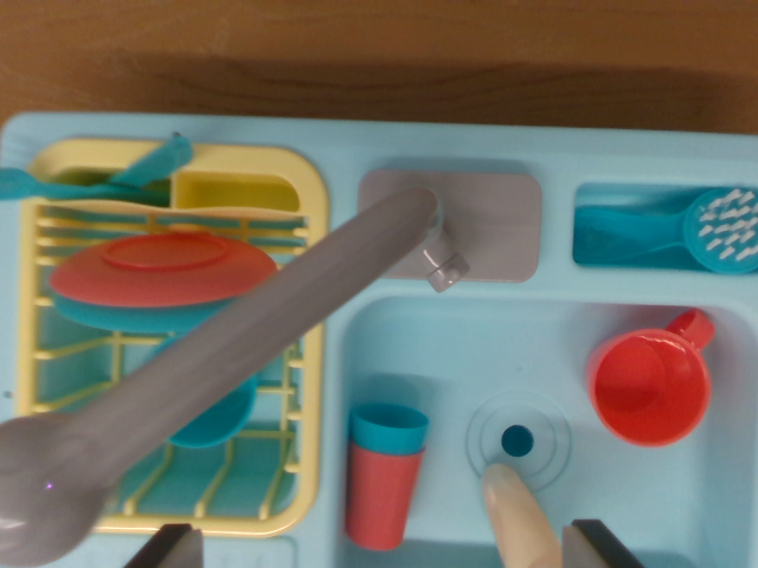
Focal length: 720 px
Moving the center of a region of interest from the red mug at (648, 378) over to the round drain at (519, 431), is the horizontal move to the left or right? left
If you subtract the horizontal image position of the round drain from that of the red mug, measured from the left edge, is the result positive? yes
